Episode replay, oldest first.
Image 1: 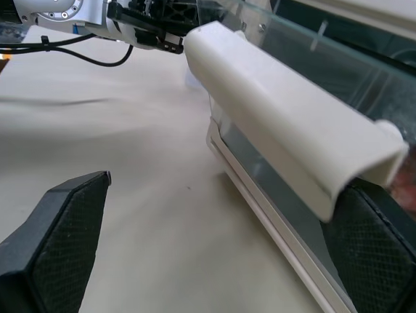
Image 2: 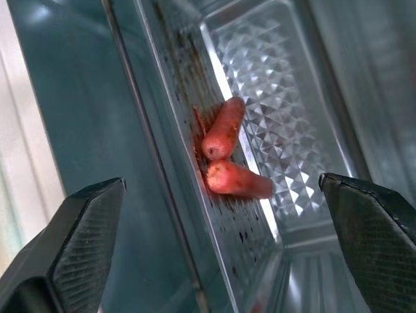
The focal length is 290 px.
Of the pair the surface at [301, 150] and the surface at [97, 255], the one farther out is the surface at [301, 150].
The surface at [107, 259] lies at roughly 8.3 cm from the camera.
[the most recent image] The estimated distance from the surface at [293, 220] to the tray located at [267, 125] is 12.2 cm.
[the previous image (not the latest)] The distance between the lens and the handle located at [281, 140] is 8.8 cm.
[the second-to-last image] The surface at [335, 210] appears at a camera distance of 8.0 cm.
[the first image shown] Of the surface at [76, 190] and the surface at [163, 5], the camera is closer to the surface at [76, 190].
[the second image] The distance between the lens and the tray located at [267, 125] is 35.9 cm.
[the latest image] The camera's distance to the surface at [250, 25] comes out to 35.8 cm.
